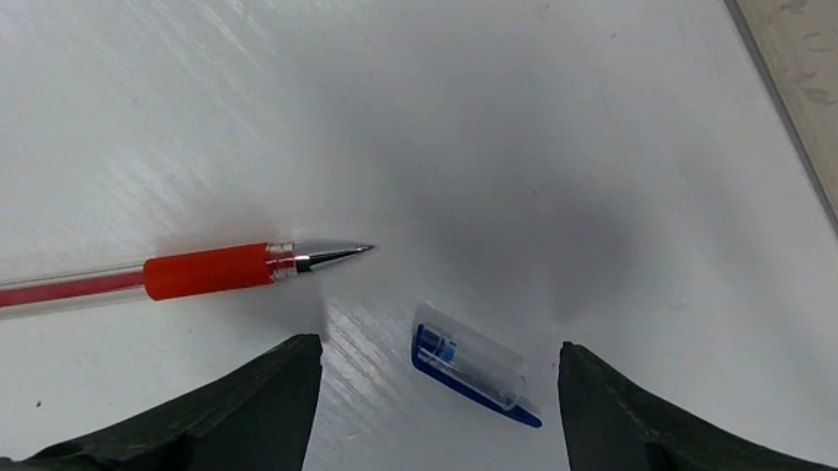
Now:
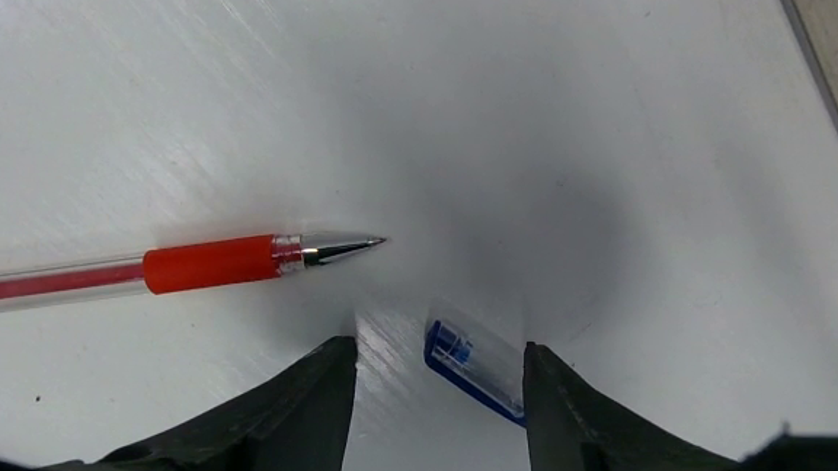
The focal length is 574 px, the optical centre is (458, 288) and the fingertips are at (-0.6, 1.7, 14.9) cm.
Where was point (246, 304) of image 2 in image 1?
[241, 310]
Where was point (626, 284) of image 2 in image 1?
[605, 287]
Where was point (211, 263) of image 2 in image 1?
[208, 271]
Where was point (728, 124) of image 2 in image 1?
[692, 136]
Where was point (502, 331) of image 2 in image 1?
[489, 332]
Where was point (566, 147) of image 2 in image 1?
[545, 158]
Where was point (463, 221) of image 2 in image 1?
[449, 229]
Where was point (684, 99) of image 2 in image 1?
[652, 113]
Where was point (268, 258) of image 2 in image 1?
[262, 265]
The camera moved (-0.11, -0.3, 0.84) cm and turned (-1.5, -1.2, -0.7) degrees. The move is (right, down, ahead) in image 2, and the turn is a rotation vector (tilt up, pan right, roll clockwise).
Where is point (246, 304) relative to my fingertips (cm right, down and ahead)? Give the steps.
In image 1: (241, 310)
Lens distortion: small
Without the rotation = (241, 310) rotated by (1.5, 1.2, 0.7) degrees = (255, 292)
Parallax in y = 292 − 304 = -12 px
Pixels from centre = 292 − 288 = 4 px
Depth = (focal length × move down − pixels from centre × move ahead) / parallax = (574 × (-0.3) − 4 × 0.84) / (-12) = (-172.2 − 3.36) / (-12) = -175.56 / (-12) = 14.6 cm
Right of the camera = (x − centre x) × depth / focal length = (246 − 458) × 14.6 / 574 = -5.4 cm
Down from the camera = (y − centre y) × depth / focal length = (304 − 288) × 14.6 / 574 = 0.4 cm
Offset = (right, down, depth) − fingertips = (-5.4, 0.4, 14.6) − (-0.6, 1.7, 14.9) = (-4.8, -1.3, -0.3) cm
Between the fingers? maybe
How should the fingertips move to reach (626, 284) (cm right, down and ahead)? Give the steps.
In image 1: (605, 287)
Lens distortion: small
Without the rotation = (605, 287) rotated by (1.5, 1.2, 0.7) degrees = (618, 274)
Parallax in y = 274 − 284 = -10 px
Pixels from centre = 274 − 288 = -14 px
Depth = (focal length × move down − pixels from centre × move ahead) / parallax = (574 × (-0.3) − (-14) × 0.84) / (-10) = (-172.2 − (-11.76)) / (-10) = -160.44 / (-10) = 16.0 cm
Right of the camera = (x − centre x) × depth / focal length = (626 − 458) × 16.0 / 574 = 4.7 cm
Down from the camera = (y − centre y) × depth / focal length = (284 − 288) × 16.0 / 574 = -0.1 cm
Offset = (right, down, depth) − fingertips = (4.7, -0.1, 16.0) − (-0.6, 1.7, 14.9) = (5.3, -1.8, 1.1) cm
Between the fingers? no
